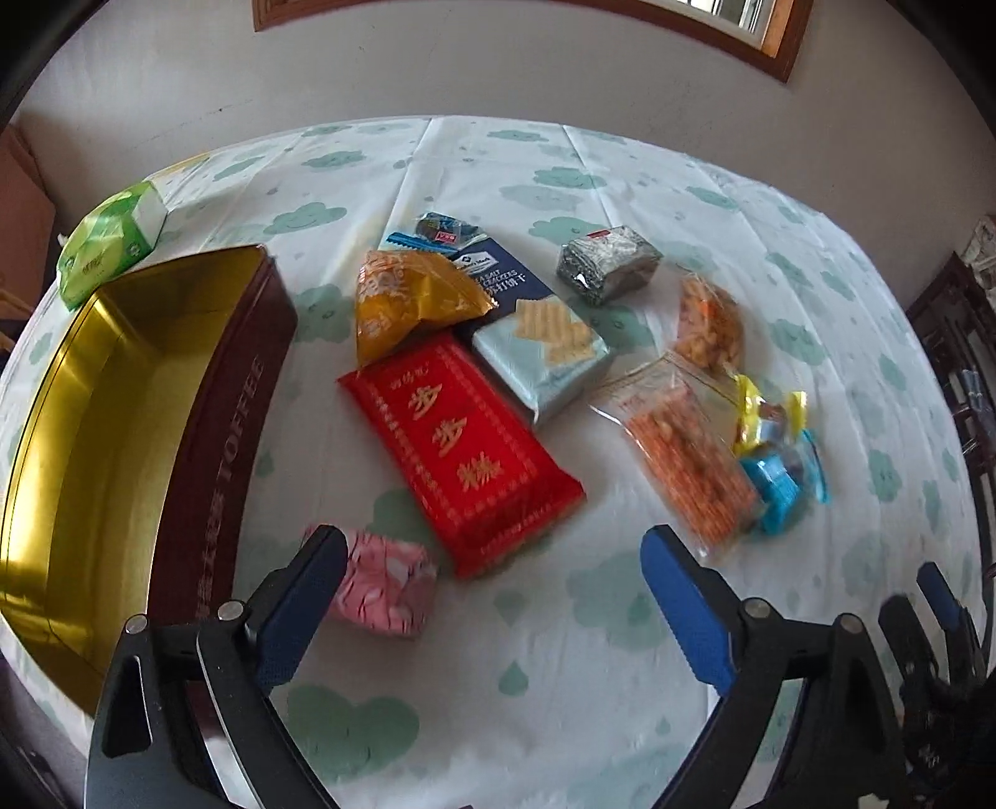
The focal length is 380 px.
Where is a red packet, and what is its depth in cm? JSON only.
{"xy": [461, 447], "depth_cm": 15.3}
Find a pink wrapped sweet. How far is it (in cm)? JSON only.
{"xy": [386, 589], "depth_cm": 11.5}
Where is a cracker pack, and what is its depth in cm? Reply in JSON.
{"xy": [536, 348], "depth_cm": 17.6}
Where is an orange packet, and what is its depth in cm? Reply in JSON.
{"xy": [411, 298], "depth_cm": 16.6}
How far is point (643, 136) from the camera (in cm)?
83.6
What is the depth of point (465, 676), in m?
0.12
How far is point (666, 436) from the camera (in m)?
0.16
